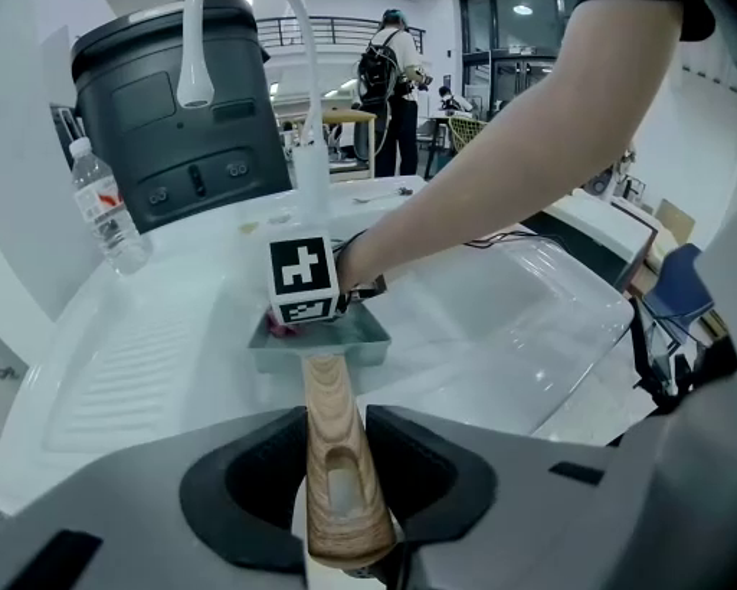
how far is the surface at (242,377) from the surface at (373,202) in real life
(A) 80.0 cm
(B) 175.1 cm
(C) 36.5 cm
Answer: (C)
So how far away from us is the surface at (179,241) in this picture?
(A) 30.7 cm
(B) 50.5 cm
Answer: (A)
closer to camera: the surface at (534,353) or the surface at (203,343)?
(A) the surface at (203,343)
(B) the surface at (534,353)
Answer: (B)
I want to know how far the surface at (294,305) is from the surface at (534,353).
(A) 61.8 cm
(B) 36.1 cm
(C) 12.3 cm
(D) 21.1 cm
Answer: (D)
The surface at (373,202) nearer to the lens than the surface at (200,334)?
(A) Yes
(B) No
Answer: (B)
Please report the distance between the lens and the surface at (242,377).
(A) 19.1 cm
(B) 33.9 cm
(C) 10.8 cm
Answer: (A)
